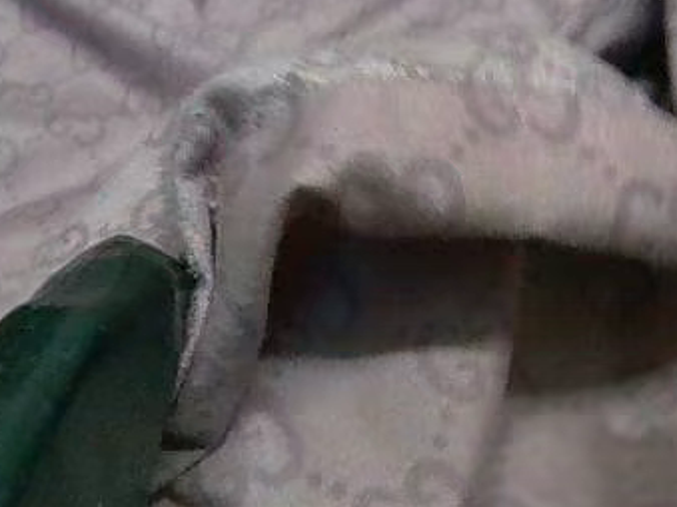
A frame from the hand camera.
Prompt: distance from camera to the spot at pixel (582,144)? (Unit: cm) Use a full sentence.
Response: Relative to the camera, the spot at pixel (582,144) sits at a depth of 9 cm.

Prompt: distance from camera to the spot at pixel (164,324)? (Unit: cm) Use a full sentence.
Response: Relative to the camera, the spot at pixel (164,324) sits at a depth of 9 cm.

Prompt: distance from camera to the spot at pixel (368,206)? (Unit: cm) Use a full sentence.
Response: Relative to the camera, the spot at pixel (368,206) sits at a depth of 9 cm.

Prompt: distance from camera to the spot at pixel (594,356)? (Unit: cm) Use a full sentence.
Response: Relative to the camera, the spot at pixel (594,356) sits at a depth of 12 cm.

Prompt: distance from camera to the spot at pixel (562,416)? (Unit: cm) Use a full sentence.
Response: Relative to the camera, the spot at pixel (562,416) sits at a depth of 12 cm.

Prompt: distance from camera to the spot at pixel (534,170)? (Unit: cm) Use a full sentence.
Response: Relative to the camera, the spot at pixel (534,170) sits at a depth of 9 cm.

